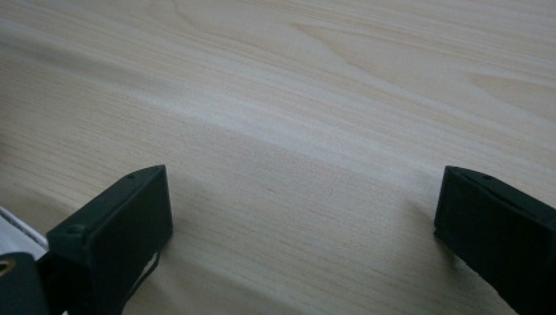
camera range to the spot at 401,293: 9.1 cm
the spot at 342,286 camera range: 9.2 cm
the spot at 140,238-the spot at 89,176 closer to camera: The spot at 140,238
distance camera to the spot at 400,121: 11.9 cm
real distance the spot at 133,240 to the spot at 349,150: 8.2 cm
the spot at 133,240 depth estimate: 6.6 cm
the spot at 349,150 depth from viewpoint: 11.4 cm
